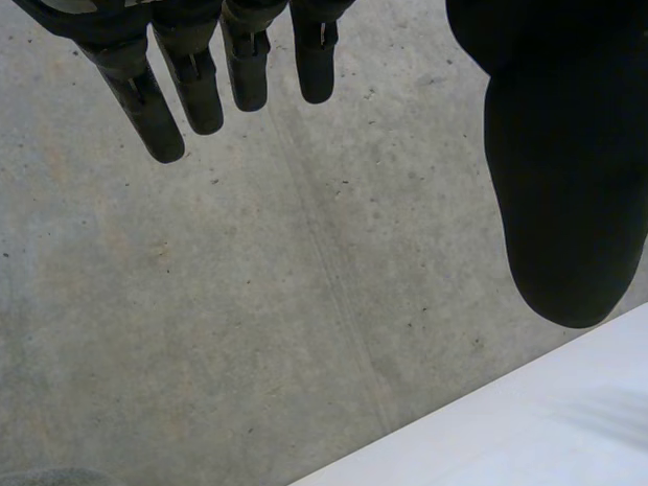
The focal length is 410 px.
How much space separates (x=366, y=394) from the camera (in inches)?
26.74

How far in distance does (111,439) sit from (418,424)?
468mm

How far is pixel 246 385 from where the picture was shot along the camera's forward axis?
2.085 ft

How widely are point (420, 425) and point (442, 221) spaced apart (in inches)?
14.05

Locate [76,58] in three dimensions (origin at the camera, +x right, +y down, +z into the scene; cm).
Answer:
(-38.4, -28.8, 63.8)

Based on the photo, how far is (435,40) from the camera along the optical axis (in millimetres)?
804

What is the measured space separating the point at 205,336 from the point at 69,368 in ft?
0.626

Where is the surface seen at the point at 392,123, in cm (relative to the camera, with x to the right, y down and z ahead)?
(12.6, -22.0, 75.7)

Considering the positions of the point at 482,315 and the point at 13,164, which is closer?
the point at 13,164

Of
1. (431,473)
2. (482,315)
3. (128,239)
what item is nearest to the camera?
(431,473)

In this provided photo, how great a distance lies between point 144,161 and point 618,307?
935 mm

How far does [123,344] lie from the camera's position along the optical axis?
1.975 ft

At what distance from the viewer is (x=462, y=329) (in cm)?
73.6

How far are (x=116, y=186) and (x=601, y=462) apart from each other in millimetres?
718

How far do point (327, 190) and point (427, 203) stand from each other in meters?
0.190

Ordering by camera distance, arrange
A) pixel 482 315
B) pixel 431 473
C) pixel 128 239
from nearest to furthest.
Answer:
pixel 431 473
pixel 128 239
pixel 482 315

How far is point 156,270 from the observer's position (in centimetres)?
62.6

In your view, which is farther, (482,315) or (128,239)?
(482,315)

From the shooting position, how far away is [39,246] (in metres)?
0.592

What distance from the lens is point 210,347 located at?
2.069ft

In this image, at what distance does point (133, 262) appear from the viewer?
24.40 inches

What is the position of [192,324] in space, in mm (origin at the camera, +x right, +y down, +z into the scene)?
(-201, 125, 629)
